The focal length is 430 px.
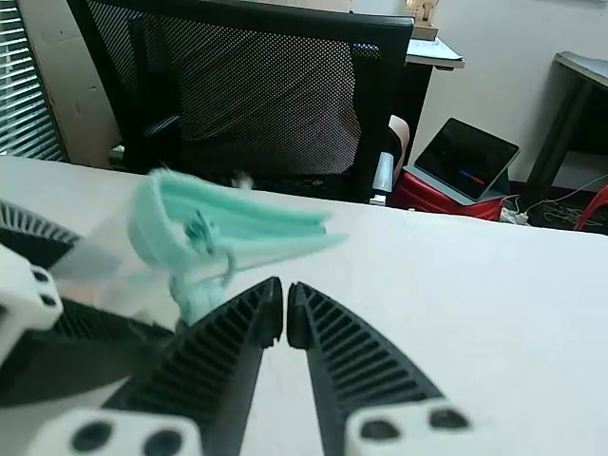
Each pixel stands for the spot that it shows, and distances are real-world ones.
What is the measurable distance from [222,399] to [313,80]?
567mm

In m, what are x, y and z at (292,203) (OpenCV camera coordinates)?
(-0.026, -0.029, 0.499)

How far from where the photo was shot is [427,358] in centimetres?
32.8

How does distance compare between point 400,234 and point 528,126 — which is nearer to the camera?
point 400,234

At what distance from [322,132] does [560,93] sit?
5.767 ft

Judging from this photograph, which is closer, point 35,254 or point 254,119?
point 35,254

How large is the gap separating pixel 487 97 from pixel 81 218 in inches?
75.98

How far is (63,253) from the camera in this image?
171 millimetres

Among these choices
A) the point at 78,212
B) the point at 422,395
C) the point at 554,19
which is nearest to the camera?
the point at 422,395

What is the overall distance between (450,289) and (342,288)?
10.6cm

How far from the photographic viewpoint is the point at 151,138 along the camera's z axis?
0.705 meters

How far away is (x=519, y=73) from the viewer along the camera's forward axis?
74.68 inches

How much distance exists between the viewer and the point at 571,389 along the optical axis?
0.327 meters

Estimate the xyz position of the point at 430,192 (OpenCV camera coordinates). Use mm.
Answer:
(364, -113, 1342)

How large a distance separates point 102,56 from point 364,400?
0.695 m

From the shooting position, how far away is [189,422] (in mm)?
75

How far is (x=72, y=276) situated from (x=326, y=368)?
12.0cm

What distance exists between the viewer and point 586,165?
2093 mm

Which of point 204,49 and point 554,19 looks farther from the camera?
point 554,19

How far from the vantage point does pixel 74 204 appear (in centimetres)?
43.4

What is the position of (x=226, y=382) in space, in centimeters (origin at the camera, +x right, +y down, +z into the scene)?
(-1.8, 3.2, 8.8)

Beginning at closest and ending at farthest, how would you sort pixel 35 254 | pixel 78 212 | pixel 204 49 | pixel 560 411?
1. pixel 35 254
2. pixel 560 411
3. pixel 78 212
4. pixel 204 49

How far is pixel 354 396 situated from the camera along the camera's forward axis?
0.085 meters
